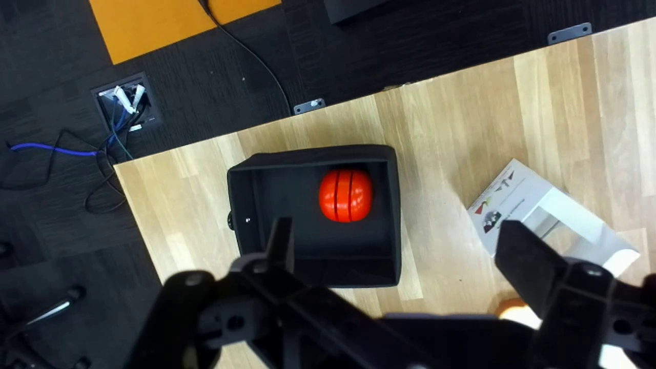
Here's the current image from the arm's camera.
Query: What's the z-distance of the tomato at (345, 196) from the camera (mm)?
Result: 367 mm
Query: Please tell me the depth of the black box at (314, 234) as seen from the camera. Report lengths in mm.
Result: 441 mm
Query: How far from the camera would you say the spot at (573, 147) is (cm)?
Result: 36.7 cm
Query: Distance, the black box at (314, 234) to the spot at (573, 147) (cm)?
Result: 28.3 cm
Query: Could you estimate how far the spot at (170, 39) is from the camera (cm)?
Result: 116.6 cm
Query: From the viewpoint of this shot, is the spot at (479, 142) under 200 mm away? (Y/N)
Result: N
